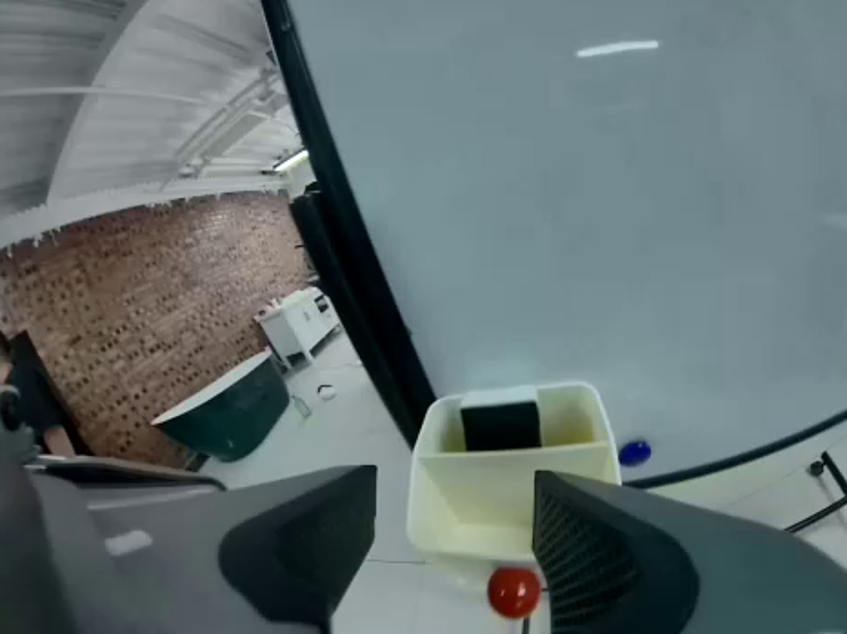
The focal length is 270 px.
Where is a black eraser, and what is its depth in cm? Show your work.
Pixel: (498, 422)
Endpoints: (463, 421), (539, 416)
Apparent size = sqrt((539 - 463)^2 + (421 - 416)^2) = 76 px
Actual size ≈ 5.4 cm
Distance = focal length * actual size / apparent size = 270 * 5.4 / 76 = 19.2 cm
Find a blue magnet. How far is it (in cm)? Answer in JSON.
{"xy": [633, 456], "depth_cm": 19.8}
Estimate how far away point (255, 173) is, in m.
2.683
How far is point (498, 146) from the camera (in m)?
0.124
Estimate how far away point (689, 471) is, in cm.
20.1
